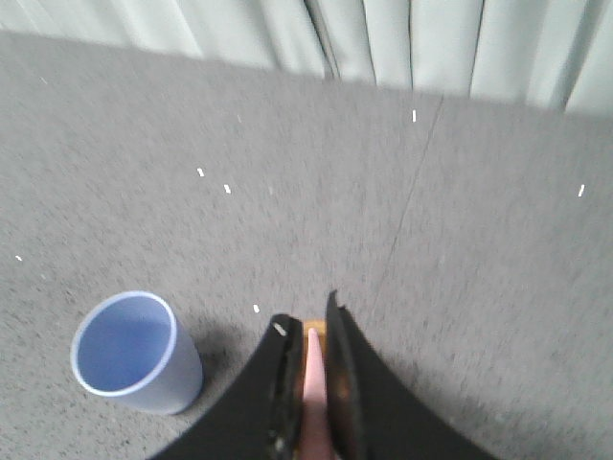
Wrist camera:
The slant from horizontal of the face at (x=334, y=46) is 80°.
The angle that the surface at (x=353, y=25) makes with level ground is 89°.
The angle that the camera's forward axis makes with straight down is 35°.
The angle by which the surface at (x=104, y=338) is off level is 82°.
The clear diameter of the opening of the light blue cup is 7cm.
